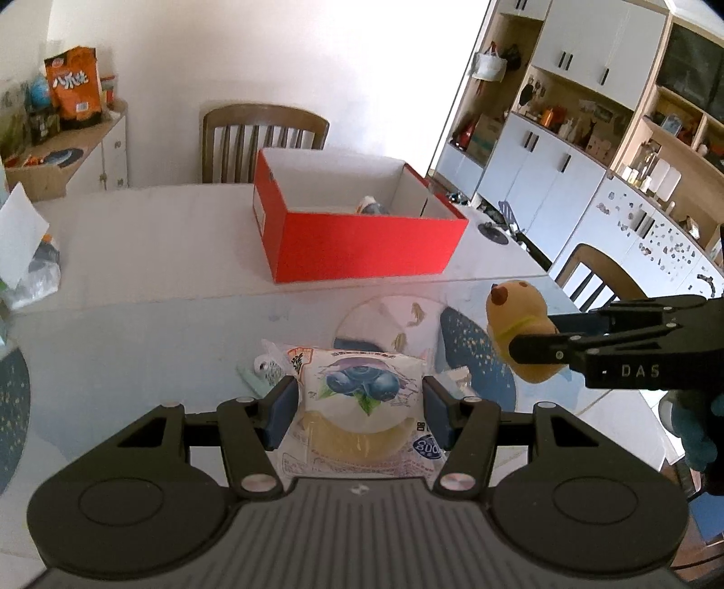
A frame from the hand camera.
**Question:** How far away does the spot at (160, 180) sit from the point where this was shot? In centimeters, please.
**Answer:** 106.7 centimeters

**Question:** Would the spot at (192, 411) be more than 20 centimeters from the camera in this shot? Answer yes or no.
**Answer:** yes

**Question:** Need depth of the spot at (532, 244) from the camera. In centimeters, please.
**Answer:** 232.7 centimeters

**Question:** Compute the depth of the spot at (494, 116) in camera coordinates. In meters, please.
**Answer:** 2.520 meters

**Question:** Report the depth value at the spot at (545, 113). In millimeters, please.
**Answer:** 2101 millimeters

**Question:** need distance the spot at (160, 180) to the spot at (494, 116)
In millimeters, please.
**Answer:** 2720 millimeters

